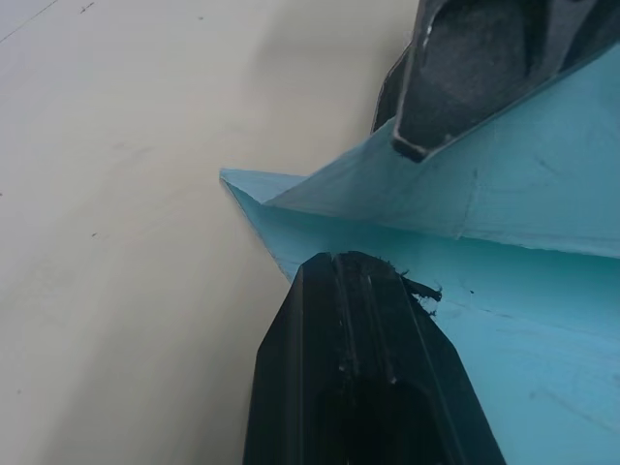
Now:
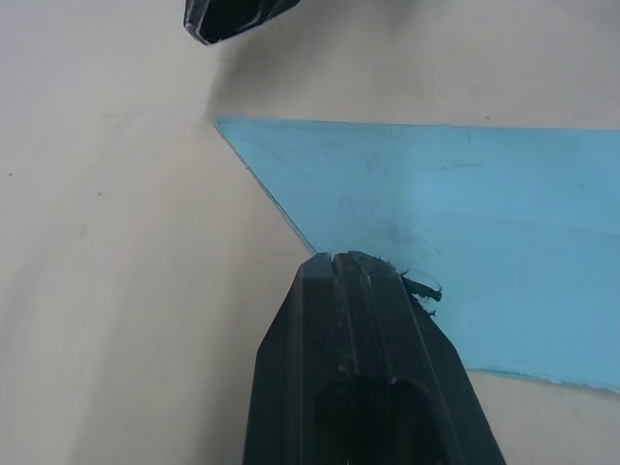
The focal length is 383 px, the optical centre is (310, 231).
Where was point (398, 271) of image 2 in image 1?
moved
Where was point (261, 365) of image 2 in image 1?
on the gripper
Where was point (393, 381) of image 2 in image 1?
on the gripper
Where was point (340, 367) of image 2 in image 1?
on the gripper
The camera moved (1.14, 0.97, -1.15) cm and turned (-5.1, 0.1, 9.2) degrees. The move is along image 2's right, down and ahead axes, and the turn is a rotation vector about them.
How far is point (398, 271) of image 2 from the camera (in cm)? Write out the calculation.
Same point in image 1: it moved, so can't triangulate
Depth ~ 9.4 cm
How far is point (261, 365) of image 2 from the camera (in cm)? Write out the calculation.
Same point in image 1: it moves with the camera, so can't triangulate
Depth ~ 6.2 cm
